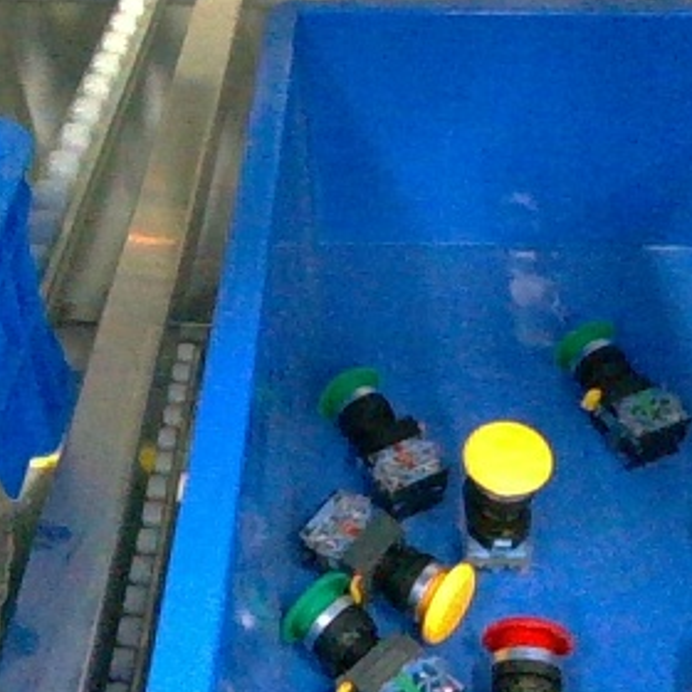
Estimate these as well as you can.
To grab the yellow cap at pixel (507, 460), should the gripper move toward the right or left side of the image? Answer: right
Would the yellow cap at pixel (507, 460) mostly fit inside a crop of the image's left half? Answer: no
